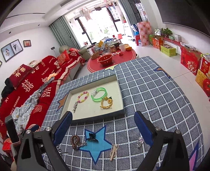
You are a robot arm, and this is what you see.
What's the distance between the silver hair clip @ (75, 106) and the shallow cream tray @ (91, 110)? Round it.
Answer:
10 centimetres.
What's the distance between pixel (137, 46) and pixel (39, 71)? Round it.
Answer:
284 centimetres.
What's the distance between pixel (78, 26) and pixel (88, 28)? Round it.
Answer:
58 centimetres.
What's the distance between pixel (50, 83) and pixel (115, 47)? Round it.
Answer:
124 centimetres.
